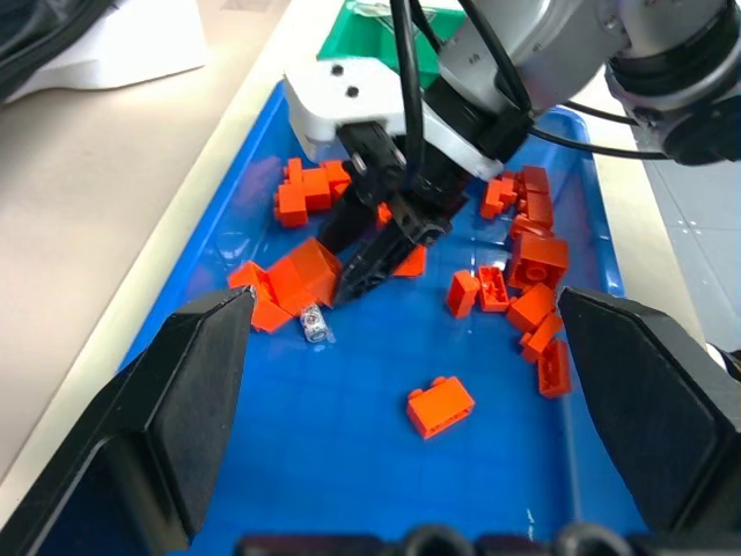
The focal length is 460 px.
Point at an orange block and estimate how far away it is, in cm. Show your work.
Pixel: (438, 408)
Edge pixels: (411, 421), (465, 389)
Apparent span = √((465 - 411)² + (421 - 389)²) = 63 px
Real span ≈ 3.3 cm
Depth = focal length · real span / apparent span = 460 · 3.3 / 63 = 24.1 cm
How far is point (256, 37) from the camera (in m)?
0.500
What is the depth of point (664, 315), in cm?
7.5
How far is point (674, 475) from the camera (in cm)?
6.4
